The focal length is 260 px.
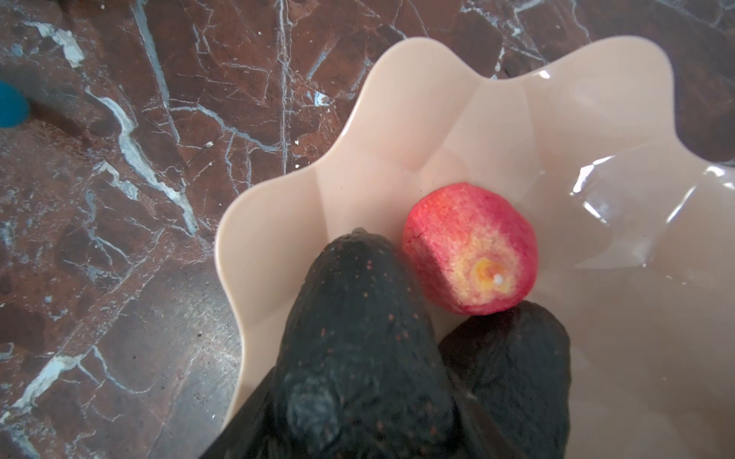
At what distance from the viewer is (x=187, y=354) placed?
0.155 meters

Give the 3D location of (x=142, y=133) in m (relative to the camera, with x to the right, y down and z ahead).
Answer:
(-0.146, -0.062, 0.175)

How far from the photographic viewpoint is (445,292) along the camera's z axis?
0.364 ft

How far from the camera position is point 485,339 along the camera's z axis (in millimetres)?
116

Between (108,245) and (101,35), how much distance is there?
14.4cm

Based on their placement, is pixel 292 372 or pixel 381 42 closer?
pixel 292 372

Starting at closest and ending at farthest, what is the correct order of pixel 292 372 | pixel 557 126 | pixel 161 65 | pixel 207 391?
pixel 292 372 < pixel 557 126 < pixel 207 391 < pixel 161 65

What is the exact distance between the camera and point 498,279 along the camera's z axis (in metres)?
0.104

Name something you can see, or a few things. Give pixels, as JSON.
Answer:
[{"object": "pebbly black avocado", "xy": [349, 310]}]

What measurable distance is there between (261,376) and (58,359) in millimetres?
149

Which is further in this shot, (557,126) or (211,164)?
(211,164)

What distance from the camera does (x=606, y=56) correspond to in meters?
0.109

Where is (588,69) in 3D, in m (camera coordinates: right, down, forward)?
(0.101, -0.066, 0.113)

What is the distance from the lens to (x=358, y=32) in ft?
0.608

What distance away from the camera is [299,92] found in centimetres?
17.9

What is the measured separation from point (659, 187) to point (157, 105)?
293mm

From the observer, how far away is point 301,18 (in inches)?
7.36

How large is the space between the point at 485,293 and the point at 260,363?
96 millimetres
